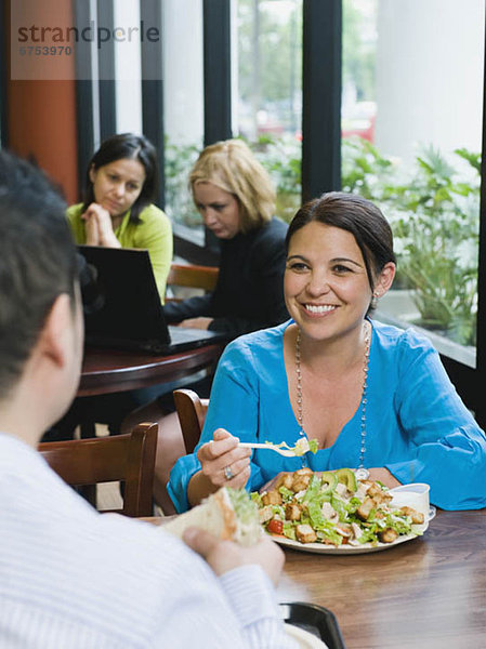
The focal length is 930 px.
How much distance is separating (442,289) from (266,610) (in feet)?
7.47

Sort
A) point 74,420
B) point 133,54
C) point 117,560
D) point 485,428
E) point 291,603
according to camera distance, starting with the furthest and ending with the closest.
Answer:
point 133,54, point 74,420, point 485,428, point 291,603, point 117,560

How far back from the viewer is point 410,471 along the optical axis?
5.83 feet

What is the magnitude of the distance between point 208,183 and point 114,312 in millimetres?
763

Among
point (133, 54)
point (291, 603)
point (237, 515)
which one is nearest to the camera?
point (237, 515)

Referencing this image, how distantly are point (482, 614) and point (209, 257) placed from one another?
4258 mm

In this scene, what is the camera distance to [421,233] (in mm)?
3115

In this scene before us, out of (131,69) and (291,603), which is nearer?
(291,603)

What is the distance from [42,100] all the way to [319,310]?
613cm

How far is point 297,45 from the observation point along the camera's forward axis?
13.0 feet

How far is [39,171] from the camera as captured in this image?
2.58ft

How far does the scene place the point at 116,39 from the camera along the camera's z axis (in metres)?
7.16

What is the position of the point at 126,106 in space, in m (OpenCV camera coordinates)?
(-0.92, -1.72, 7.33)

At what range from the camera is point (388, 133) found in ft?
11.0

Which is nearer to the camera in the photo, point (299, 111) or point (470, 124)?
point (470, 124)

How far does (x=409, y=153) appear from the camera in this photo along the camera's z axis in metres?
3.20

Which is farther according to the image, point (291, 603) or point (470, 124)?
point (470, 124)

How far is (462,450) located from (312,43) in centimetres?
227

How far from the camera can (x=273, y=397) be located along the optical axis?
1.96 meters

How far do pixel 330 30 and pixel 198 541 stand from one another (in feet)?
10.0

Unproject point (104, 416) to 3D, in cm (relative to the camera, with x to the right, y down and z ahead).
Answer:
(-51, 34, 346)

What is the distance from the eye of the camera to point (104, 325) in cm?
306

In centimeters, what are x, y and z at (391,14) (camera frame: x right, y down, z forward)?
(52, -110, 329)
